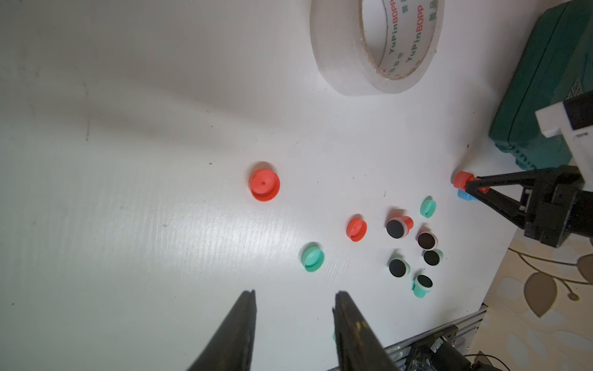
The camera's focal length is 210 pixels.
> How far does the tape roll located at column 350, row 73 lie from the point of view of this shot?
a) 22.8 cm
b) 10.5 cm
c) 15.5 cm
c
> How far back from the lens is pixel column 203, row 53?
a) 27.1 cm
b) 13.6 cm
b
> Could you work out the distance between the tape roll located at column 350, row 73 and pixel column 278, row 302?
a) 4.6 cm
b) 10.1 cm
c) 48.1 cm
d) 22.0 cm
d
> Estimate the camera's range to pixel column 289, row 297.
a) 38.4 cm
b) 23.4 cm
b
> From the camera's point of view, how much farther is pixel column 278, row 302 than pixel column 235, row 147?
a) 12.1 cm
b) 6.6 cm
b
